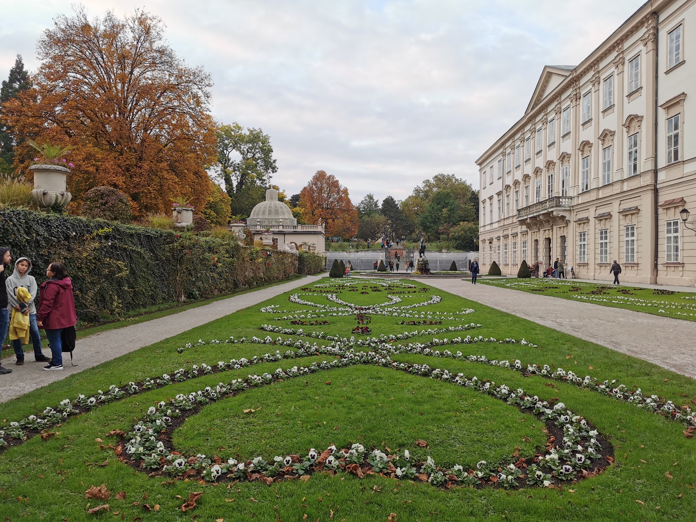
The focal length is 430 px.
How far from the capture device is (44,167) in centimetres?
1033

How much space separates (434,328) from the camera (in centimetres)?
929

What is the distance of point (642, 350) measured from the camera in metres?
7.22

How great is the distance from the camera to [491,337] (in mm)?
8273

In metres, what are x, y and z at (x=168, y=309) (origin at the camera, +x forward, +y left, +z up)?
(13.41, 5.65, -1.52)

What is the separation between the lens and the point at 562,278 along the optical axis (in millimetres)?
32094

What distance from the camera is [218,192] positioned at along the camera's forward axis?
50344 mm

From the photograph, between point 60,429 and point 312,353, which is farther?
point 312,353

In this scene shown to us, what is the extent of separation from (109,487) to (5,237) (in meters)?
7.03

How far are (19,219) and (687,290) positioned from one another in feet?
80.2

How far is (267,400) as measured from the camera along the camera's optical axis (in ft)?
16.0

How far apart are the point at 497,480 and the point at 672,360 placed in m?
5.12

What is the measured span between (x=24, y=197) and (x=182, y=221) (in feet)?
32.5

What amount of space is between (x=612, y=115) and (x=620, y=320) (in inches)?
902

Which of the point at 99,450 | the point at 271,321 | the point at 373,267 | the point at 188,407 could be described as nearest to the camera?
the point at 99,450

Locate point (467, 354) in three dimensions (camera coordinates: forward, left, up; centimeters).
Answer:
(697, -195, -153)

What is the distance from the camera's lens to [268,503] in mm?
2926

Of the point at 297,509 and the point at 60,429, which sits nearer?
the point at 297,509

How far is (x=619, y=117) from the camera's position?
2691 cm

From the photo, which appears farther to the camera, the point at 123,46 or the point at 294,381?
the point at 123,46

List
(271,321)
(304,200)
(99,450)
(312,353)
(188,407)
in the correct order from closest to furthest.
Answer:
(99,450) < (188,407) < (312,353) < (271,321) < (304,200)

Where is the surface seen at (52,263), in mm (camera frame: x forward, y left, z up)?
(6039, 4181, -41)

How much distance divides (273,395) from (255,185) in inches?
2438
